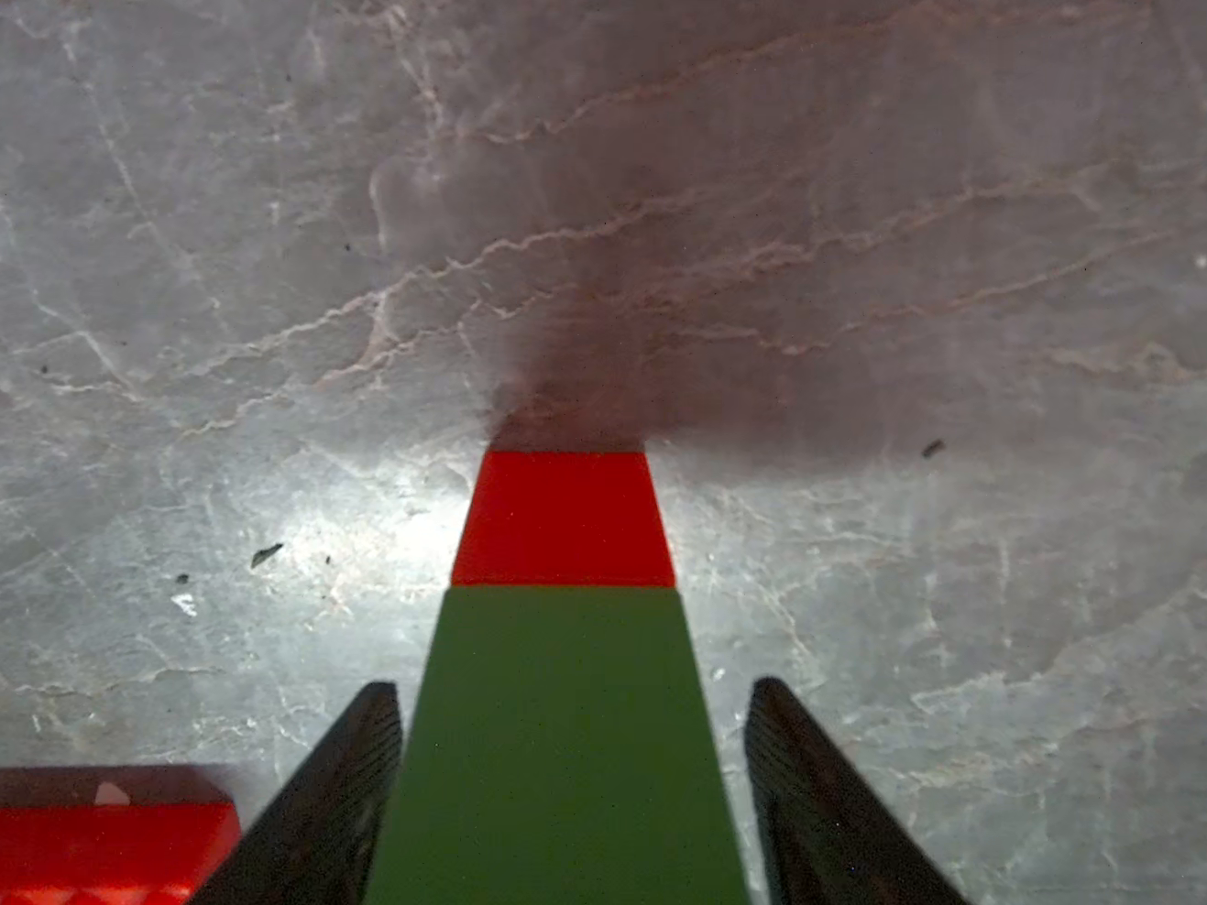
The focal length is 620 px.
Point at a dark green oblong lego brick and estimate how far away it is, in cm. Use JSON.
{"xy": [560, 822], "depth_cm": 6.2}
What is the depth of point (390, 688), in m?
0.094
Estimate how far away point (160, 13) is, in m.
0.100
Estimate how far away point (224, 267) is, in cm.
11.2
